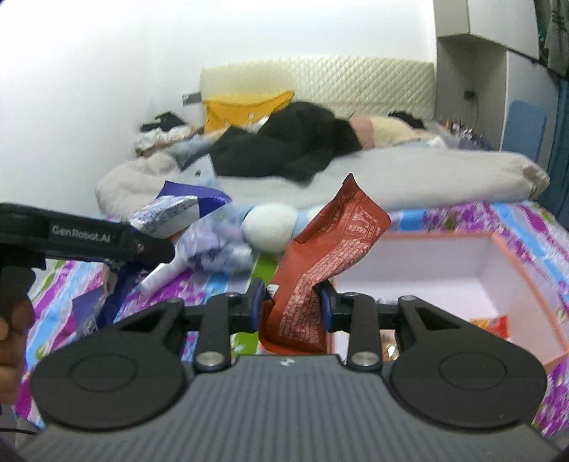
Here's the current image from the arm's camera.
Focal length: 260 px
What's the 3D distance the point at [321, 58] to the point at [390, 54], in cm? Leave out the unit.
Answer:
55.2
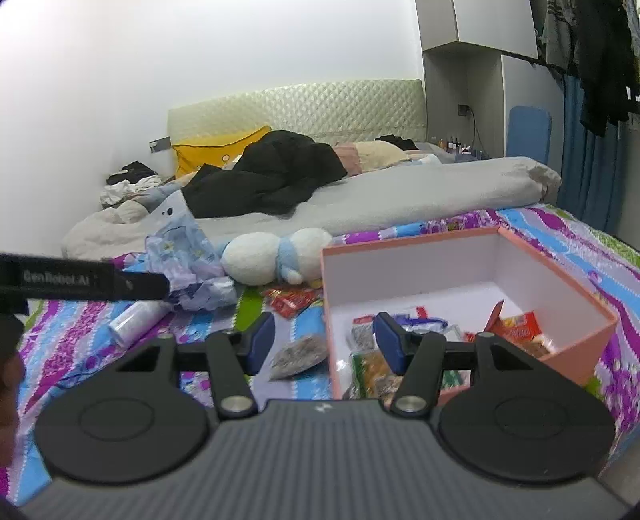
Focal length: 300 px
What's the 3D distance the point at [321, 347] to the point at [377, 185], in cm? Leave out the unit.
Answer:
66.5
